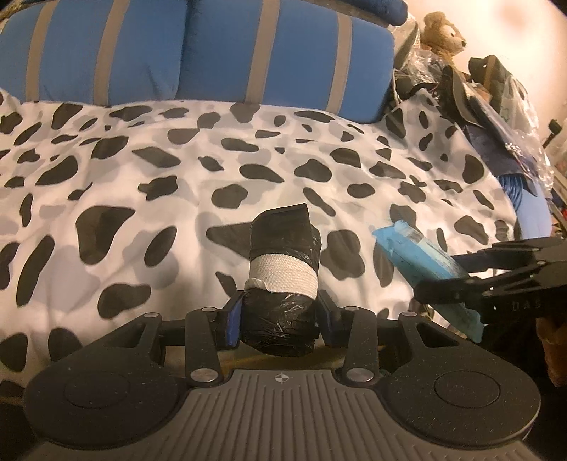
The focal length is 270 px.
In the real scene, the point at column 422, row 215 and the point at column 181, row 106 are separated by 22.3 inches, point to point.
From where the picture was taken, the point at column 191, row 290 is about 9.8 inches away.
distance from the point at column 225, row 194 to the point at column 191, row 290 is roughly 6.3 inches
